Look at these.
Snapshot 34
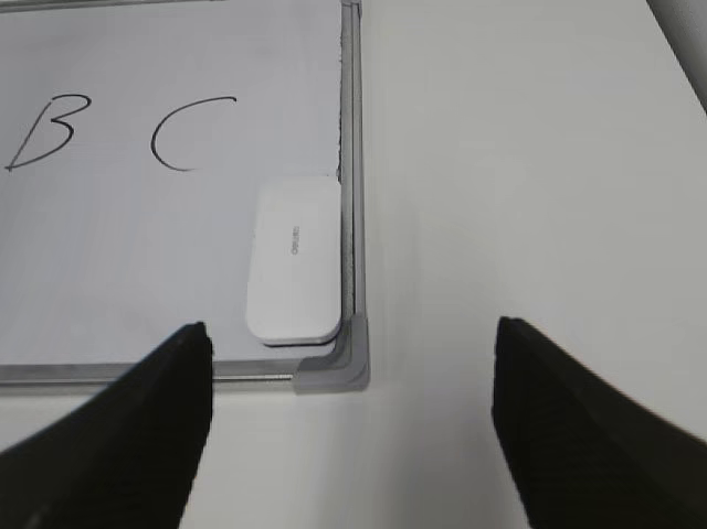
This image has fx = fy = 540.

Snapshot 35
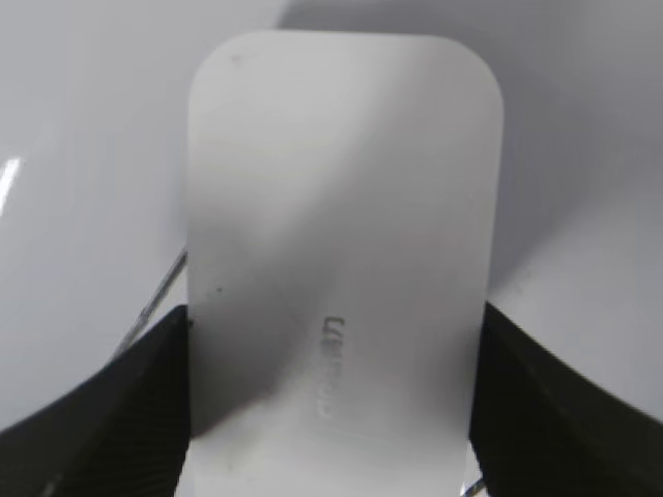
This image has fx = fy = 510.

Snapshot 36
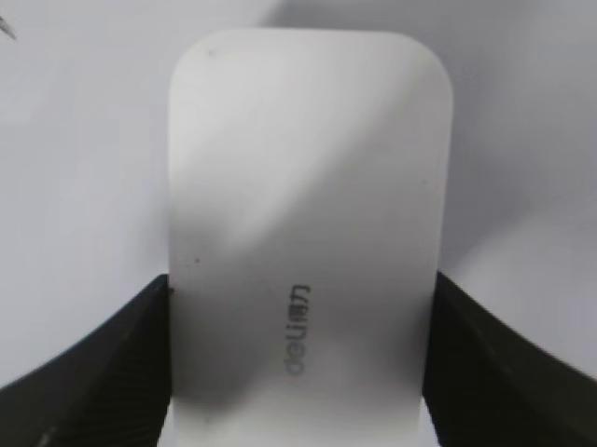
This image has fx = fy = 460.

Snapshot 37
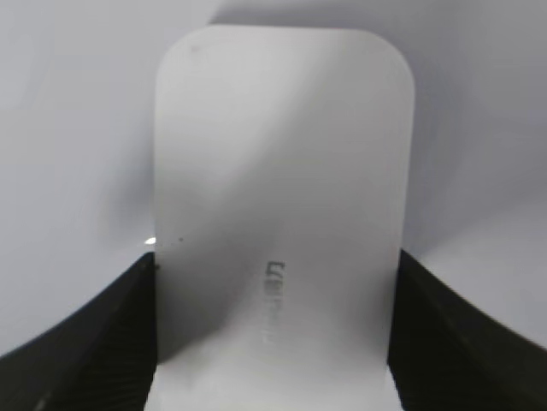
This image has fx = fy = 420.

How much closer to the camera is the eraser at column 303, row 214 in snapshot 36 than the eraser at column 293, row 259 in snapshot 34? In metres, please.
0.270
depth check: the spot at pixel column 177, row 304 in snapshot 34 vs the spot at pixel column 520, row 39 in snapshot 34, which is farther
spot at pixel column 520, row 39 in snapshot 34
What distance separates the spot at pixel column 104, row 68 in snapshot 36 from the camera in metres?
0.152
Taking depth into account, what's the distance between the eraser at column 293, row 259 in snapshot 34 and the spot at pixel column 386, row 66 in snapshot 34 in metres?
0.244
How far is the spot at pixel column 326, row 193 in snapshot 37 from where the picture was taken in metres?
0.099
